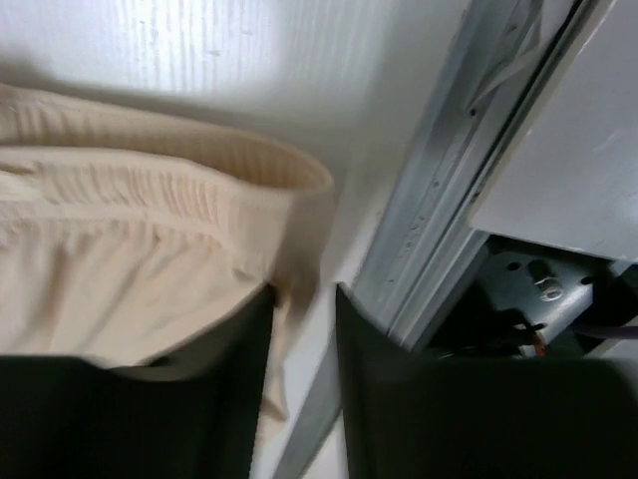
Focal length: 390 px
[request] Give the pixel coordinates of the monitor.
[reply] There isn't a monitor in this view.
[request] Is a grooved aluminium rail visible? (yes/no)
[reply] Yes.
[request] Tell me the distance from the camera to pixel column 397, row 107.
[reply] 151 millimeters.
